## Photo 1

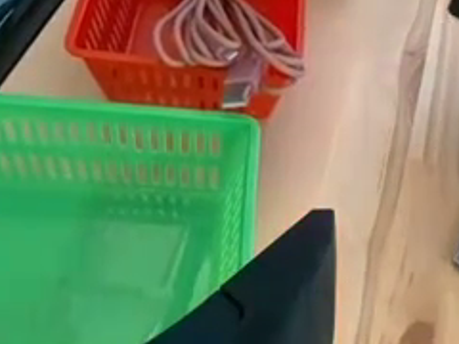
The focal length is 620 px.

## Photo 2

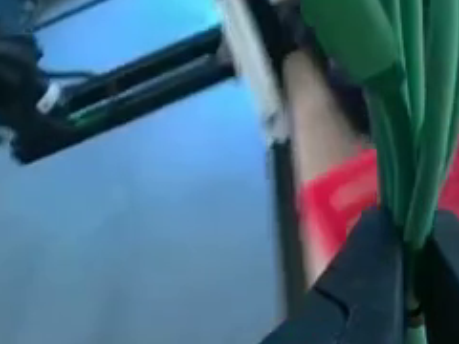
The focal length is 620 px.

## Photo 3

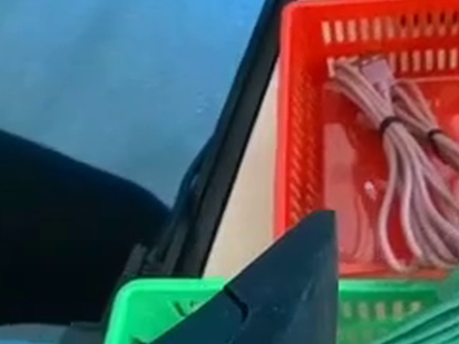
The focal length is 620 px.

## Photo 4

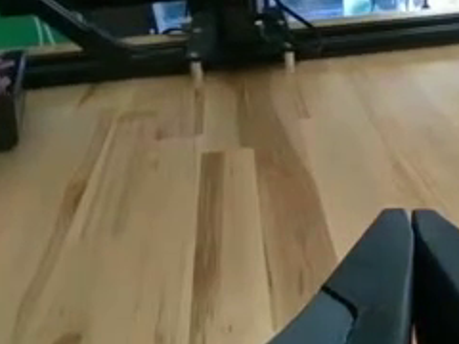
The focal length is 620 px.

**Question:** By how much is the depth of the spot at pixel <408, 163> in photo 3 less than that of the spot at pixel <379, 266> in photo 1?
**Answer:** 56 millimetres

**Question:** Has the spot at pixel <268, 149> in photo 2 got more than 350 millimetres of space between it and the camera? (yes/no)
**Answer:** yes

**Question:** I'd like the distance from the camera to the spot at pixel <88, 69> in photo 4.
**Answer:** 752 millimetres

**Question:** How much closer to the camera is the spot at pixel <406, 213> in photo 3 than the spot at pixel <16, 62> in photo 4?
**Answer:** 434 millimetres

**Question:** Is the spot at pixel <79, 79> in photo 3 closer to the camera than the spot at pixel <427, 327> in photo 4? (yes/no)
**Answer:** no

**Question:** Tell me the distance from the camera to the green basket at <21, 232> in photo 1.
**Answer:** 324 millimetres

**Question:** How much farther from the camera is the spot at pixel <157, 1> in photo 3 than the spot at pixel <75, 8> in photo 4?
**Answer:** 620 millimetres

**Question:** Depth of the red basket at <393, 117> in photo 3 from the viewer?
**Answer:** 287 millimetres

